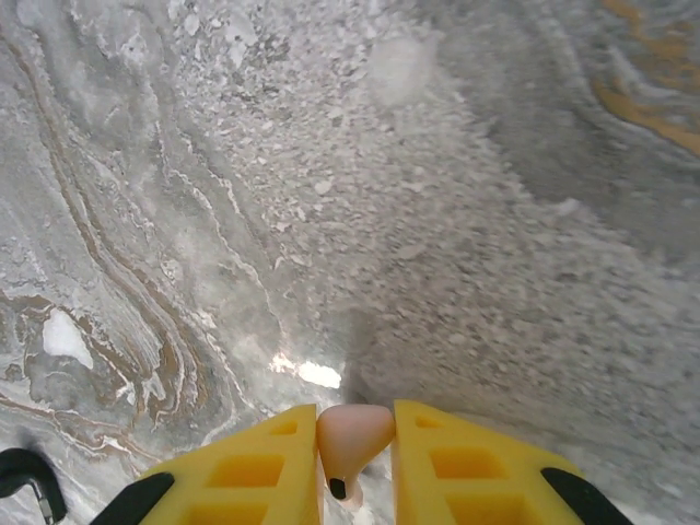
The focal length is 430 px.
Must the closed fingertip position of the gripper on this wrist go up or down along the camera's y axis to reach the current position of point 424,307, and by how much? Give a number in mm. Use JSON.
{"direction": "up", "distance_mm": 26}

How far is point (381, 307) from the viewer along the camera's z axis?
9.3cm

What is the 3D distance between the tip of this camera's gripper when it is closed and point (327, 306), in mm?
27

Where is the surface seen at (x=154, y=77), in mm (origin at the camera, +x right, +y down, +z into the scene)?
(-46, -43, 99)

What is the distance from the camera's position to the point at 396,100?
0.267ft

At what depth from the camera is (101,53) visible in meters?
0.102

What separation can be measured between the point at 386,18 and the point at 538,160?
0.125 feet

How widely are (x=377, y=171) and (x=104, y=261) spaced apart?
8.4 centimetres

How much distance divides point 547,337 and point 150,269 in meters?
0.098

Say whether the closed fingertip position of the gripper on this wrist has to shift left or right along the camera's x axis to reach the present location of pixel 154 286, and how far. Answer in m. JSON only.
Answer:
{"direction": "left", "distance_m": 0.054}

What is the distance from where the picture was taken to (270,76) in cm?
8.9

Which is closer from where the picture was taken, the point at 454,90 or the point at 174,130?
the point at 454,90

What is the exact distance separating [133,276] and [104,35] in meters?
0.060

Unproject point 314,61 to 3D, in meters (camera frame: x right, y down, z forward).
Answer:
(-0.007, -0.040, 0.085)

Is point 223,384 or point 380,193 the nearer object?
point 380,193

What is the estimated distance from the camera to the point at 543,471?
62 millimetres

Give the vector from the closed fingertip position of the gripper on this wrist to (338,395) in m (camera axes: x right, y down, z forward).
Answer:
(-0.004, -0.004, 0.009)

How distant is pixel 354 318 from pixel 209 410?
5.5 centimetres

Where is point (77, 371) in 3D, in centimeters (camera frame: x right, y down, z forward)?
(-8.8, 3.5, 13.5)

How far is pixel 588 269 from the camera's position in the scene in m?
0.077

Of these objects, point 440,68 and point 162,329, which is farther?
point 162,329

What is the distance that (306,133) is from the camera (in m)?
0.089

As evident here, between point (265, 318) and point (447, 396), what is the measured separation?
0.152ft

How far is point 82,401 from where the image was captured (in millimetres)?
138

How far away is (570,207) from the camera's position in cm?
7.5

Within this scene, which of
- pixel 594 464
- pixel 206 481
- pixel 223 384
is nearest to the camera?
pixel 206 481

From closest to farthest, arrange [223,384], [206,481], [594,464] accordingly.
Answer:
[206,481] → [594,464] → [223,384]
